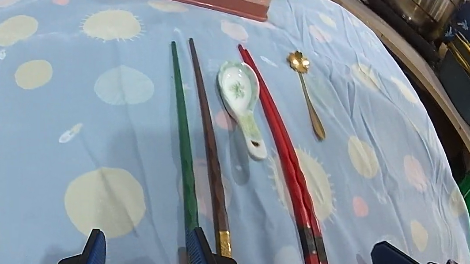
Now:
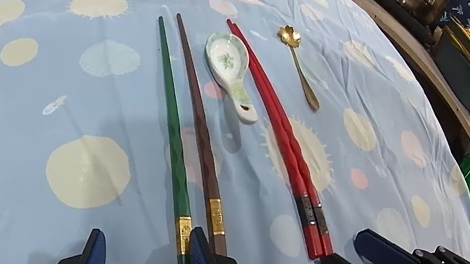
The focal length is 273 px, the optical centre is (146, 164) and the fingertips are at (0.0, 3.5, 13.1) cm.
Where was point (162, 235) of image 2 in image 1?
out of view
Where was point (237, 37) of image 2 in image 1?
[248, 65]
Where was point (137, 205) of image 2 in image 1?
[151, 236]
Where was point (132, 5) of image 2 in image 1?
[145, 27]
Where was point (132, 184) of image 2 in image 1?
[147, 216]
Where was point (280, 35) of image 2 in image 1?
[289, 61]
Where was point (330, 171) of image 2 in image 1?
[332, 201]
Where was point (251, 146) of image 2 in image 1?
[259, 179]
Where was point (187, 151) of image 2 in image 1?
[199, 183]
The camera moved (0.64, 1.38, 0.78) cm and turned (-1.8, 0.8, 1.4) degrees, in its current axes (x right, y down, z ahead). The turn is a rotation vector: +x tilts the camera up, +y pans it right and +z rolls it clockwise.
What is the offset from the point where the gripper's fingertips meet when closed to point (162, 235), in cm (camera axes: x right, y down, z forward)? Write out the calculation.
Same point in image 1: out of view, so can't triangulate
Depth by eye ≈ 13.4 cm
Right of the camera = (x - centre x) * depth / focal length = (162 - 146) * 13.4 / 273 = 0.8 cm
Down from the camera = (y - centre y) * depth / focal length = (235 - 164) * 13.4 / 273 = 3.5 cm
From the fingertips = (right, down, depth) - fingertips = (0.8, 3.5, 13.4) - (0.0, 3.5, 13.1) = (0.8, 0.0, 0.3) cm
Between the fingers? yes
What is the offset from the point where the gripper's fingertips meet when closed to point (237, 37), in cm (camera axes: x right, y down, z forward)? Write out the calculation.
Same point in image 1: (248, 65)
Lens distortion: too large to triangulate
Depth by eye ≈ 21.0 cm
Right of the camera ≈ 8.0 cm
Down from the camera ≈ -11.0 cm
From the fingertips = (right, down, depth) - fingertips = (8.0, -11.0, 21.0) - (0.0, 3.5, 13.1) = (8.0, -14.5, 7.9) cm
Between the fingers? no
